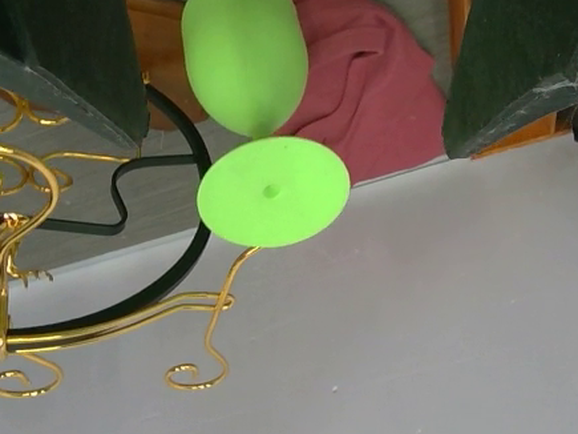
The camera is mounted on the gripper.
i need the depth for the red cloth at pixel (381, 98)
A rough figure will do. 51 centimetres from the camera.
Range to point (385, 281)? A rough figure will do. Point (385, 281) sits about 57 centimetres away.
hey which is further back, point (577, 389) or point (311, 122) Point (311, 122), I'd say.
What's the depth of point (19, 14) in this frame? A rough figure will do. That's 8 centimetres.
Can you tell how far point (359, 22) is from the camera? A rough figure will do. Around 43 centimetres.
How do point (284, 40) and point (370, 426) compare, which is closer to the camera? Point (284, 40) is the nearer one.
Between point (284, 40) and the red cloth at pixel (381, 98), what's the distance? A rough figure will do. Around 23 centimetres, point to point.
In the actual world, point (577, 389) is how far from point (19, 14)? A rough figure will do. 51 centimetres
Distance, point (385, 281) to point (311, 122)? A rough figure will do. The distance is about 19 centimetres.
